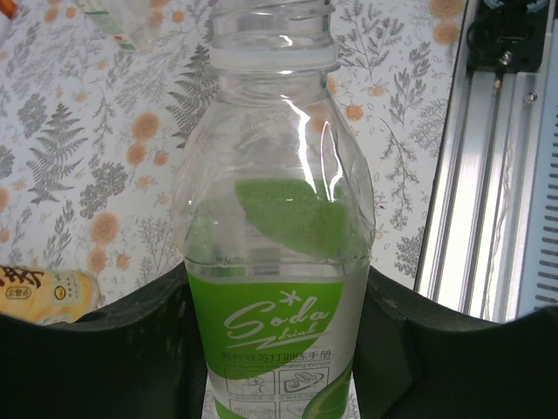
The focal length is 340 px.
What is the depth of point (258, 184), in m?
0.080
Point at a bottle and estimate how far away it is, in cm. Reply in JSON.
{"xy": [274, 198], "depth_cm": 8.0}
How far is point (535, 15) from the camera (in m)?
0.371
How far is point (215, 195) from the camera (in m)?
0.083
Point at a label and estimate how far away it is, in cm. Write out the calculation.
Pixel: (280, 340)
Opposite edges: (204, 349), (354, 343)
Size in pixels = √((354 − 204)² + (349 − 343)²) = 150 px
Physical size ≈ 4.4 cm
Distance = focal length × physical size / size in pixels = 340 × 4.4 / 150 = 10.0 cm
